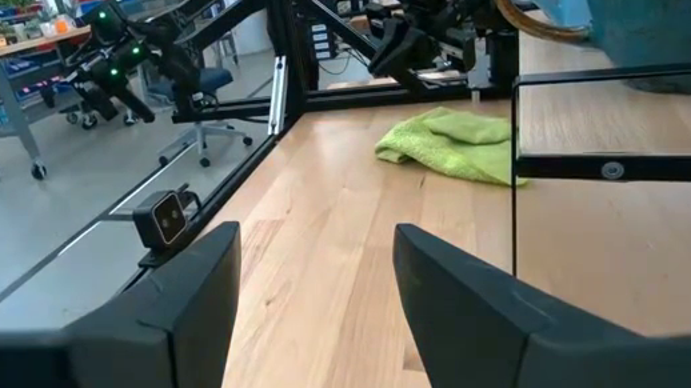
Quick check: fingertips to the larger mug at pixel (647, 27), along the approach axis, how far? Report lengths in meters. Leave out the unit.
0.12
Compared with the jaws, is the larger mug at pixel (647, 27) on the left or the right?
right
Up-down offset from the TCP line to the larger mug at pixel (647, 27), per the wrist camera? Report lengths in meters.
0.05 up
